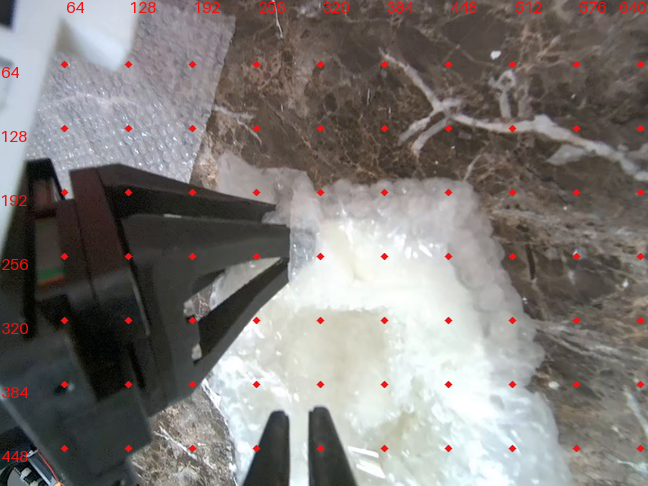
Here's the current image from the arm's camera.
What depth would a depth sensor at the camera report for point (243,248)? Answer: About 115 mm
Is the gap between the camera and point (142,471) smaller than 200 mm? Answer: No
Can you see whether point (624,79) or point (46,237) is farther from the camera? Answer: Point (624,79)
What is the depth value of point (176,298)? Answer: About 95 mm
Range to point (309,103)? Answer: About 200 mm
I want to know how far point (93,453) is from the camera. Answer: About 77 mm
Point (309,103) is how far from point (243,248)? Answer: About 121 mm
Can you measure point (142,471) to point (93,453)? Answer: About 315 mm
